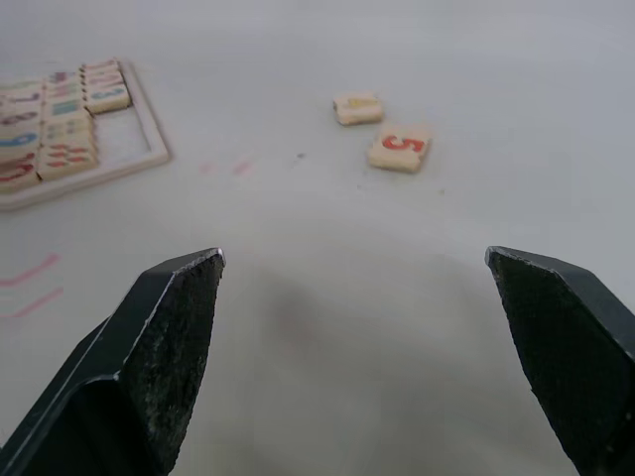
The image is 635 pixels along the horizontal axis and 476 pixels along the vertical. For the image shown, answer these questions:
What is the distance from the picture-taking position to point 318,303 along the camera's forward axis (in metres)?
0.125

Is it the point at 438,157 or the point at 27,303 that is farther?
the point at 438,157

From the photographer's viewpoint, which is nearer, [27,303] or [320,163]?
[27,303]

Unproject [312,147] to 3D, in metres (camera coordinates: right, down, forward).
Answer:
(-0.003, -0.046, 0.205)

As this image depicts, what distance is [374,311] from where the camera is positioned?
12.0 cm

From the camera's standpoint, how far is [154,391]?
6.2 centimetres

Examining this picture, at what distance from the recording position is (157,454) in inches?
2.44

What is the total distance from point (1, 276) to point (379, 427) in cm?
15.4

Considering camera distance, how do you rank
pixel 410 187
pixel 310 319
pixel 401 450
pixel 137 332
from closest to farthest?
pixel 137 332, pixel 401 450, pixel 310 319, pixel 410 187

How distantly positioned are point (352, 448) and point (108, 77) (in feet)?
1.057

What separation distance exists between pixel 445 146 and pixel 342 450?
153mm

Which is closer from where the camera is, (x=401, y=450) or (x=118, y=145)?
(x=401, y=450)

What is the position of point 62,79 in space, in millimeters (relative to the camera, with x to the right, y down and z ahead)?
(-205, -125, 308)

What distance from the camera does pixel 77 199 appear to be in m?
0.187

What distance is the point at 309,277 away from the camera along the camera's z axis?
135 mm

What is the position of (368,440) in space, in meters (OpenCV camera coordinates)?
(0.012, 0.049, 0.091)

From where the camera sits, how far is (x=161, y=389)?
0.209ft

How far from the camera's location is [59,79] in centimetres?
30.9

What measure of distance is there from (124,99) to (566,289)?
280 mm

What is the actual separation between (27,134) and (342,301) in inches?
9.11

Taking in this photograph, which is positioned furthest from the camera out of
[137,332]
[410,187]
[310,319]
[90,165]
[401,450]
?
[90,165]

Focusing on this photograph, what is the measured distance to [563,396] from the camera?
0.070 meters

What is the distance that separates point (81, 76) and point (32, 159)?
0.142 metres
